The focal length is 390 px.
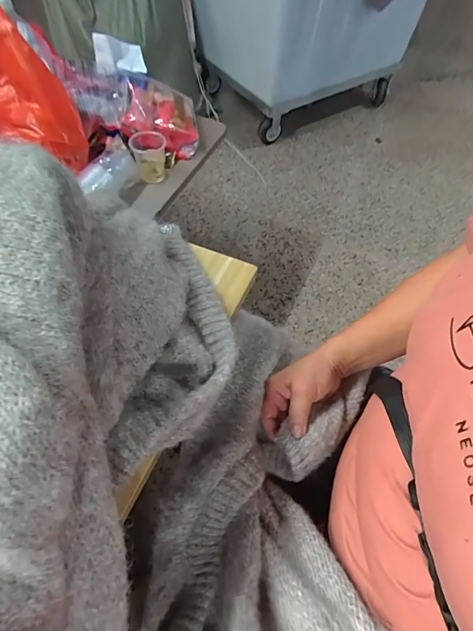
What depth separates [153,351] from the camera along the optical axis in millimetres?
331

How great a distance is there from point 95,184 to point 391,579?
702 mm

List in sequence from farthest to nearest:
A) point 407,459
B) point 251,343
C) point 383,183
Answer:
point 383,183 > point 251,343 > point 407,459

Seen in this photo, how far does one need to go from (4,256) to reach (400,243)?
4.752ft

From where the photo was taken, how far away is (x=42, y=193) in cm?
26.2

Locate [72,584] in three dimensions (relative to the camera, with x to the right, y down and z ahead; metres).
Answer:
(-0.099, 0.163, 0.229)

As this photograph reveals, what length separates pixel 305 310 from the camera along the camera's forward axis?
1.27 metres

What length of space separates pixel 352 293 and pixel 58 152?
96.5 centimetres

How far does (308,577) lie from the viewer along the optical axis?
0.33m

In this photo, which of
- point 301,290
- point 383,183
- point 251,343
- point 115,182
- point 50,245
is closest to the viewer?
point 50,245

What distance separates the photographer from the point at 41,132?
666 millimetres

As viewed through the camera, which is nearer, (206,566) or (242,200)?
(206,566)

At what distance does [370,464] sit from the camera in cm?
30.9

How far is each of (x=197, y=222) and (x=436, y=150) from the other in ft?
3.82

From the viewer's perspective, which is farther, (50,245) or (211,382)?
(211,382)

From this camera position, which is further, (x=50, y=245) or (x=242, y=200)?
(x=242, y=200)

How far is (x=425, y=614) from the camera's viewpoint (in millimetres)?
241

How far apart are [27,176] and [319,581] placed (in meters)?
0.39

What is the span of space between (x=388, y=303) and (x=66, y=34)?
149.9 cm

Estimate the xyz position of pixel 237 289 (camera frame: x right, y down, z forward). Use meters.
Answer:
(0.002, -0.027, 0.418)

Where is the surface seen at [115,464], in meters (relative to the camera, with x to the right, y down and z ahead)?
(-0.091, 0.112, 0.288)

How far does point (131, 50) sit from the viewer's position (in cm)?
86.1

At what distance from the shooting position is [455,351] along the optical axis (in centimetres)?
22.5
